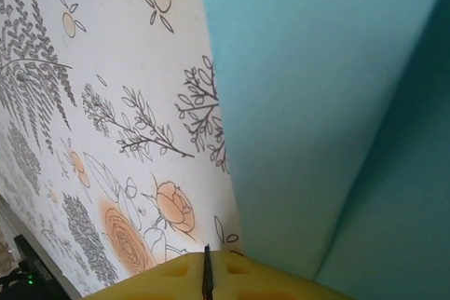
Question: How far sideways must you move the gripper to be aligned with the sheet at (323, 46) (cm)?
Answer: 1.6 to the right

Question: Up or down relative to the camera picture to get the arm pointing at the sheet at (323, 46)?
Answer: up

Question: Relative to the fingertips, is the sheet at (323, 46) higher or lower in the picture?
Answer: higher

